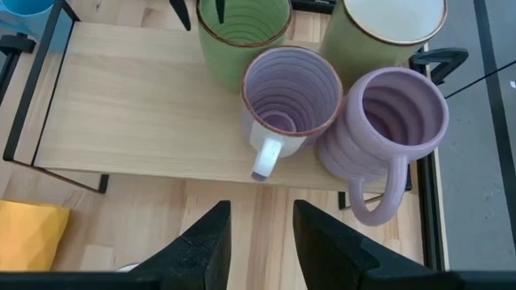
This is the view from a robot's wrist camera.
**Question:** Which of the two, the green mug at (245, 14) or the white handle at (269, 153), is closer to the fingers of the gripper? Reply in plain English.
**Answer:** It's the white handle.

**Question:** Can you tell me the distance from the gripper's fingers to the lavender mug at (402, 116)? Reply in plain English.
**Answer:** Distance is 233 mm.

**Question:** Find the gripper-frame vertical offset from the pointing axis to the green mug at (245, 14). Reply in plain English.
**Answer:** In the gripper's frame, the vertical correction needed to align with the green mug at (245, 14) is 91 mm up.

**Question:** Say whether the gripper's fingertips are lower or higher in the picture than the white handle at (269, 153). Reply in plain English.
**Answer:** In the picture, the gripper's fingertips appear lower than the white handle at (269, 153).

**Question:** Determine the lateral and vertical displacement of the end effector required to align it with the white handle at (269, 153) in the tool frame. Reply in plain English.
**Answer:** The gripper should go 15 mm right and 25 mm down.

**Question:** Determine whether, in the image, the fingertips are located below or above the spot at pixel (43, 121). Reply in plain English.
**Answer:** The fingertips appear below the spot at pixel (43, 121) in the image.

